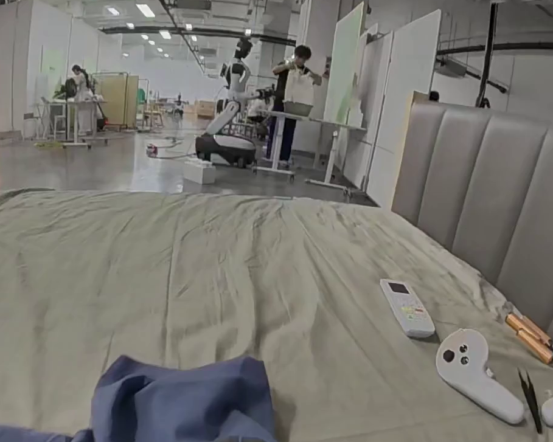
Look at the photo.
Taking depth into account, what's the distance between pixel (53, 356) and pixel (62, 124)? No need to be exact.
661 cm
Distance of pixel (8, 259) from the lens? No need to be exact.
44 cm
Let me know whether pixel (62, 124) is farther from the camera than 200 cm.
yes
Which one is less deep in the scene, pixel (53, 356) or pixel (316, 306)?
pixel (53, 356)
